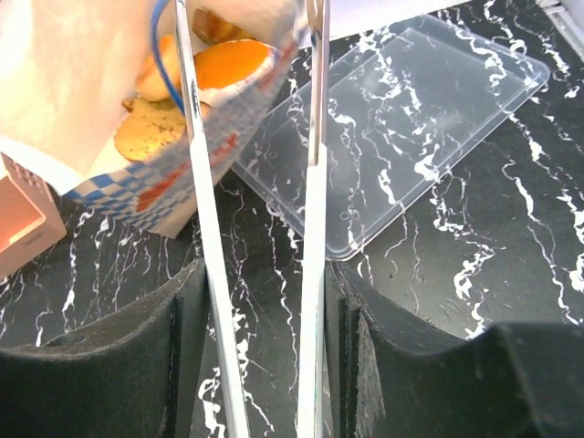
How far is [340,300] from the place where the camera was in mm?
108

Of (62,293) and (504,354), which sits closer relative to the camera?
(504,354)

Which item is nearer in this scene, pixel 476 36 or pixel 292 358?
pixel 292 358

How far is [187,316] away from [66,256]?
520 millimetres

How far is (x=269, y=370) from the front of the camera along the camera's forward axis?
1.338ft

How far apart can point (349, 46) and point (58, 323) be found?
575 millimetres

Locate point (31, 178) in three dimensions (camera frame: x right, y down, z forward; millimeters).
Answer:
(-397, -62, 596)

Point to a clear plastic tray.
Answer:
[413,119]

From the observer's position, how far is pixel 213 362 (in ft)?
1.39

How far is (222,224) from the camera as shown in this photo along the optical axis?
0.51 metres

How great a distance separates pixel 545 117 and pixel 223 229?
423mm

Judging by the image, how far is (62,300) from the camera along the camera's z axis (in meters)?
0.51

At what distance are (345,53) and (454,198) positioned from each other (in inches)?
11.98

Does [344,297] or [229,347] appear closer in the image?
[344,297]

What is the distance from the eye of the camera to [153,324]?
0.08m

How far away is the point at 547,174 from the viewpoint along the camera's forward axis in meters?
0.45

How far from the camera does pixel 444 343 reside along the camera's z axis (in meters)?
0.07

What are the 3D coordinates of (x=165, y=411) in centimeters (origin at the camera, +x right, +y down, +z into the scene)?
(-2.9, 4.4, 8.8)
